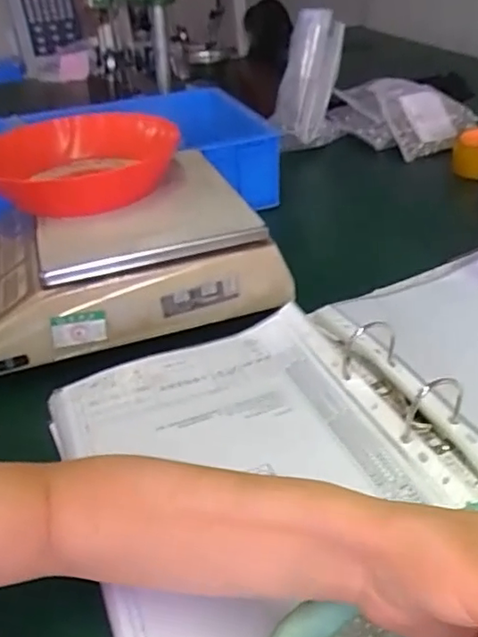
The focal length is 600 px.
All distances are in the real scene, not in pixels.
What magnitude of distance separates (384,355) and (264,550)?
272 mm

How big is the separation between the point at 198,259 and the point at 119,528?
276 millimetres

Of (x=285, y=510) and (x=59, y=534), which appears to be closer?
(x=285, y=510)

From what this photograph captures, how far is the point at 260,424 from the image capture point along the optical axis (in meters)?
0.47

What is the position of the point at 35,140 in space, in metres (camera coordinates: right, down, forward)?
(-0.214, -0.188, 0.631)

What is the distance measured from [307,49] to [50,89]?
0.77 m

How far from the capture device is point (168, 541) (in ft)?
0.97

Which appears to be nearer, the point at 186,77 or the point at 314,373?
the point at 314,373

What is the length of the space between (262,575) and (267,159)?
1.886 ft

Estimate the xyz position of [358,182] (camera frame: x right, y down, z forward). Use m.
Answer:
(0.190, -0.216, 0.936)

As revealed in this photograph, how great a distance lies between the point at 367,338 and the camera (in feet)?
1.71

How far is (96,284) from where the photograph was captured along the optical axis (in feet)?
1.68

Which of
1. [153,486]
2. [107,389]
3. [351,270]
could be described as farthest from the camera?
[351,270]

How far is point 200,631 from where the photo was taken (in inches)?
13.14

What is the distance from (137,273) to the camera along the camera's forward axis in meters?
0.52

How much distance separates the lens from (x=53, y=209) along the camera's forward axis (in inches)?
22.13

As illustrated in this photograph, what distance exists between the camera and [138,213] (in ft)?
1.89

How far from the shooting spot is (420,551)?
0.745ft

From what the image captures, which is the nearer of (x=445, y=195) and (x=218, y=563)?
(x=218, y=563)

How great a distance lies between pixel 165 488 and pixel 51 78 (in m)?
1.32

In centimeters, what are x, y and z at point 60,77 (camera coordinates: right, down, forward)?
(-41.1, -55.5, 137.8)

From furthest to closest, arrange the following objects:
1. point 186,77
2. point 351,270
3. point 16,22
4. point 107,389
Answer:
point 16,22, point 186,77, point 351,270, point 107,389
